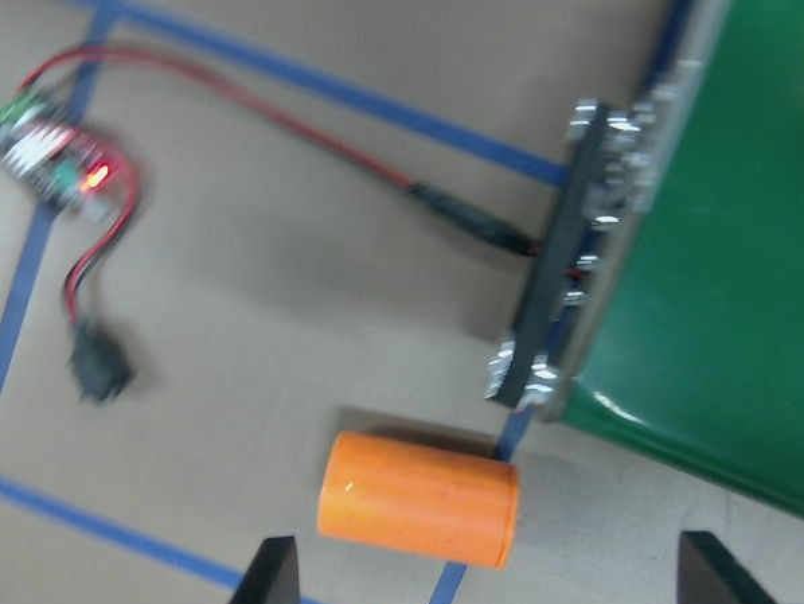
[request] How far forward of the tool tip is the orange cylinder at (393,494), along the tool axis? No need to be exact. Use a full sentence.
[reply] Depth-wise, along the approach, the orange cylinder at (393,494) lies in front of the fingers by 9 centimetres.
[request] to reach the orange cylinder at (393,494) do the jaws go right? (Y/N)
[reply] N
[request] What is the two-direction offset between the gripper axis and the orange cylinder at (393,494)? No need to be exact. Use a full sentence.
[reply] The alignment correction needed for the orange cylinder at (393,494) in the gripper's own frame is 3 centimetres to the left and 2 centimetres down.
